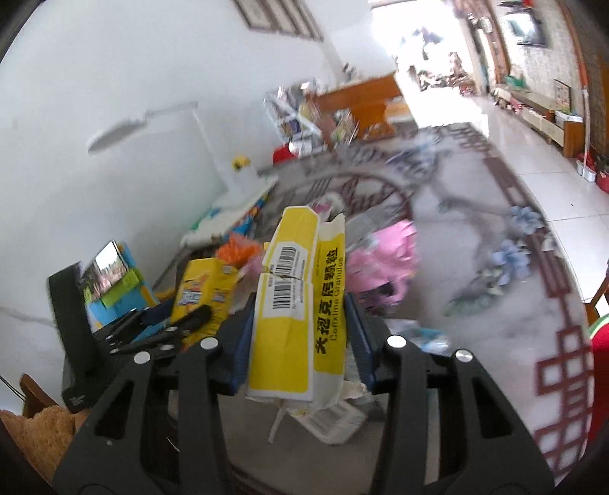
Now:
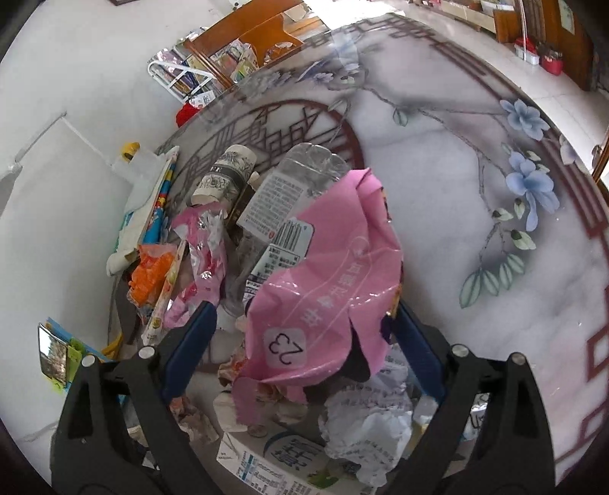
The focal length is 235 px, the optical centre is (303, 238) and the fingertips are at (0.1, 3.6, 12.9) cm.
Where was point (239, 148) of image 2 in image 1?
[335, 197]
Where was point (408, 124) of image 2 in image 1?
[446, 213]
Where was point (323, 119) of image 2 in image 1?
[394, 197]
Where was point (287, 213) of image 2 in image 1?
[361, 236]
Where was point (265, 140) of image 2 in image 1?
[351, 199]
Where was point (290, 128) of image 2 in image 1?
[371, 196]
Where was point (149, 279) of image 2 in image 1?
[236, 255]
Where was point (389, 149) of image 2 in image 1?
[429, 225]
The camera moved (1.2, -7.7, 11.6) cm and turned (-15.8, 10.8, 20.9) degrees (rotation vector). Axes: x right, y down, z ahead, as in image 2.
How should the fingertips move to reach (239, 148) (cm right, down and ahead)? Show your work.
In image 1: (335, 197)
Lens distortion: too large to triangulate
Depth by eye ≈ 27.6 cm
Right of the camera ≈ -8.0 cm
Down from the camera ≈ -11.5 cm
From the fingertips = (right, down, depth) − fingertips = (-8.0, -11.5, 27.6) − (0.1, 3.6, 12.9) = (-8.1, -15.1, 14.7) cm
Between the fingers? no
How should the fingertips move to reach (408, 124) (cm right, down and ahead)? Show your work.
In image 1: (446, 213)
Lens distortion: too large to triangulate
Depth by eye ≈ 20.2 cm
Right of the camera ≈ 10.8 cm
Down from the camera ≈ -11.7 cm
From the fingertips = (right, down, depth) − fingertips = (10.8, -11.7, 20.2) − (0.1, 3.6, 12.9) = (10.7, -15.3, 7.3) cm
Between the fingers? no
